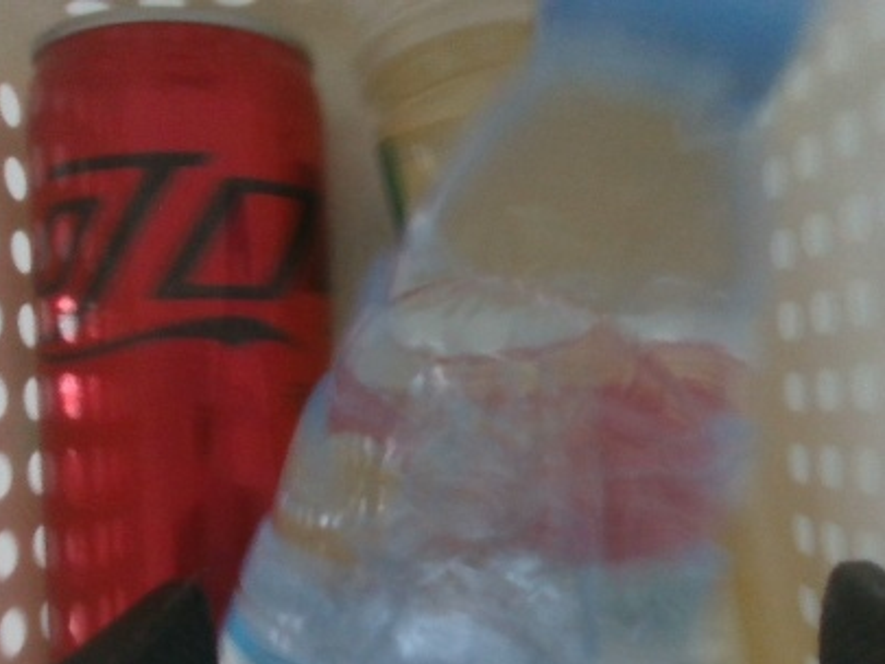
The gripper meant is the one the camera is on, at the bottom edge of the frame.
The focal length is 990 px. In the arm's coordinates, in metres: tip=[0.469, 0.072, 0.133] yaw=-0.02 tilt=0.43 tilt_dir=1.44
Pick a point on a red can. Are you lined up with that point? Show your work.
Red can: pixel (178, 328)
Spot straight below the gripper: (501, 574)
Error right in the picture ≈ -0.058 m
Error up in the picture ≈ 0.047 m
Picture right, in the arm's axes = (cos(yaw), sin(yaw)) = (cos(-0.02), sin(-0.02)) = (1.000, -0.020)
Picture up, in the arm's axes = (-sin(yaw), cos(yaw)) = (0.020, 1.000)
Move = error right × picture right + error up × picture up = -0.058 × (1.000, -0.020) + 0.047 × (0.020, 1.000) = (-0.057, 0.048) m
New position = tip + move = (0.469, 0.072) + (-0.057, 0.048) = (0.412, 0.120) m
Length of the move = √((-0.057)² + 0.048²) = 0.075 m
Lined up (within 0.02 m)? 0.075 ≥ 0.02, so no
